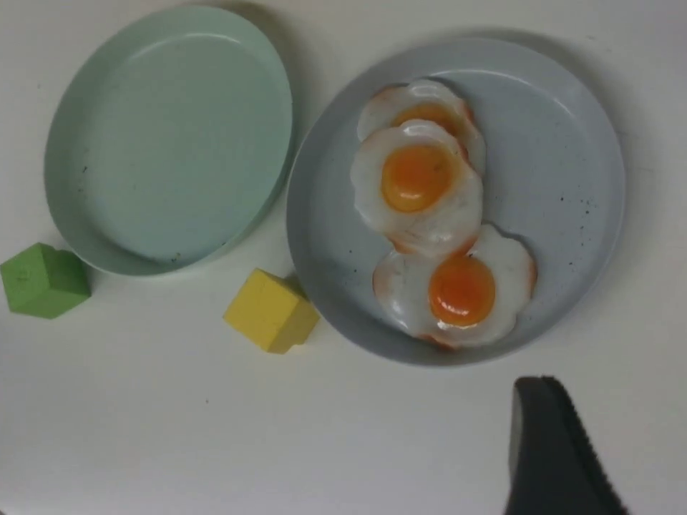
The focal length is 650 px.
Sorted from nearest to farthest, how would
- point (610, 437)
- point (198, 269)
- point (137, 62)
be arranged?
point (610, 437), point (198, 269), point (137, 62)

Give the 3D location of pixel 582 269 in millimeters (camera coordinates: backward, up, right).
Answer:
(-330, -6, 124)

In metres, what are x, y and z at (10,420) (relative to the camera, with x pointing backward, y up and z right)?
(-0.449, -0.110, -0.222)

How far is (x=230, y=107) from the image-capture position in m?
0.44

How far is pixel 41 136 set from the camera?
49.9 cm

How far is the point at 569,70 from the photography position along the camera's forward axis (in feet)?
1.18

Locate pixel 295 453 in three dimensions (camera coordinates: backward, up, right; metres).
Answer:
(-0.368, -0.111, -0.027)

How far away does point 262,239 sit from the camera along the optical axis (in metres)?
0.41

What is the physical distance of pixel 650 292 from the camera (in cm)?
31.7

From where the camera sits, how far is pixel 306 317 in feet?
1.21

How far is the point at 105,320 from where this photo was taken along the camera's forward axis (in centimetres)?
43.8

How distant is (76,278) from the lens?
44.1 cm

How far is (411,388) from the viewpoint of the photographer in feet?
1.16

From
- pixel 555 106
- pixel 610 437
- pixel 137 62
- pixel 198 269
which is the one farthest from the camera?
pixel 137 62

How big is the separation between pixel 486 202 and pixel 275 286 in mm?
125

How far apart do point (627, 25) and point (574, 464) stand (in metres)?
0.34

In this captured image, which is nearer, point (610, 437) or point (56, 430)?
point (610, 437)

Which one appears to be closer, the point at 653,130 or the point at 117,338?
the point at 653,130

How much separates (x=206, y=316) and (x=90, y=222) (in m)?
0.11

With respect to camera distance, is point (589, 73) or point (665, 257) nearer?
point (665, 257)

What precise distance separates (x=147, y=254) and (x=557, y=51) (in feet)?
0.93

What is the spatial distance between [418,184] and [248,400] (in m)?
0.16

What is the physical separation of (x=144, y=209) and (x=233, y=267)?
81 mm
